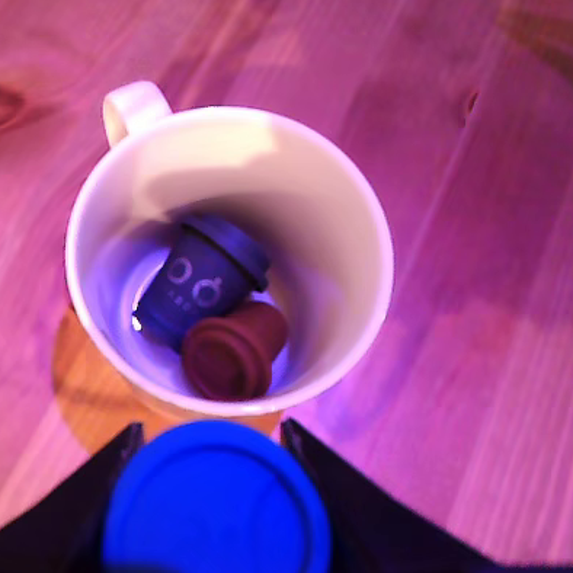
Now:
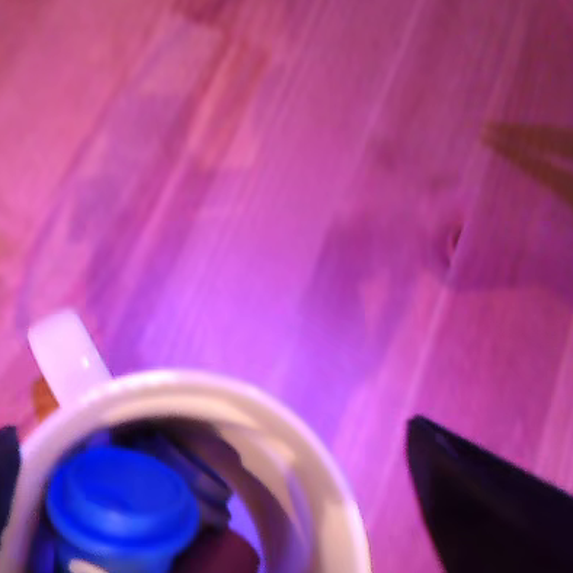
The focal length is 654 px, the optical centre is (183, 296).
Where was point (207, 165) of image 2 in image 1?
[253, 25]
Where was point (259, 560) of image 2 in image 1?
[288, 329]
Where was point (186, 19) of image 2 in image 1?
out of view
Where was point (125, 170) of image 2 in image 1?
[180, 24]
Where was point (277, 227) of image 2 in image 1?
[313, 82]
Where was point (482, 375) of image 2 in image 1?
[488, 217]
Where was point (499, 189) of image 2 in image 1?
[512, 66]
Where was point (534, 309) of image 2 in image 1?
[538, 166]
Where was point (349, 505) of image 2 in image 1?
[381, 214]
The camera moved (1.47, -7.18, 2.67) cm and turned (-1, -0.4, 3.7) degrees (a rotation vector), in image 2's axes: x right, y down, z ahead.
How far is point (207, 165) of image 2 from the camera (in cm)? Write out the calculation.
In image 1: (253, 25)
Lens distortion: small
With the camera's turn undone = (253, 25) rotated by (1, 0.4, -3.7) degrees = (240, 7)
Parallax in y = 7 - 165 = -158 px
Pixels from centre = 7 - 296 = -289 px
Depth = (focal length * move down - pixels from centre * move ahead) / parallax = (654 * (-7.18) - (-289) * 2.67) / (-158) = (-4695.72 - (-771.63)) / (-158) = -3924.09 / (-158) = 24.8 cm
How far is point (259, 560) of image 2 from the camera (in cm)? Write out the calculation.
In image 1: (288, 329)
Lens distortion: small
With the camera's turn undone = (288, 329) rotated by (1, 0.4, -3.7) degrees = (294, 311)
Parallax in y = 311 - 560 = -249 px
Pixels from centre = 311 - 296 = 15 px
Depth = (focal length * move down - pixels from centre * move ahead) / parallax = (654 * (-7.18) - 15 * 2.67) / (-249) = (-4695.72 - 40.05) / (-249) = -4735.77 / (-249) = 19.0 cm
